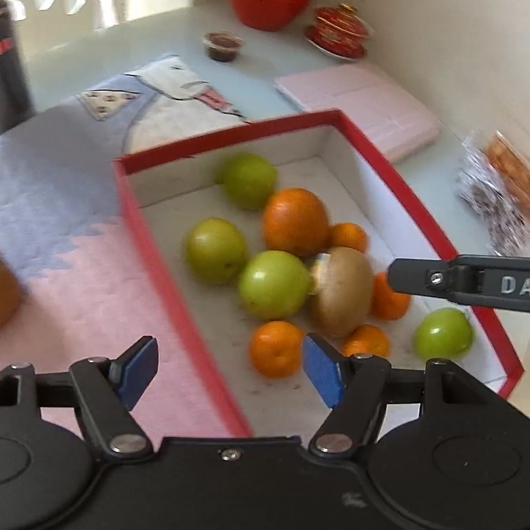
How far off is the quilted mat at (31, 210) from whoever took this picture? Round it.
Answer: 27 cm.
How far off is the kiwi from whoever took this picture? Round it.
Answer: 24 cm.
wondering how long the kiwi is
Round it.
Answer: 7 cm.
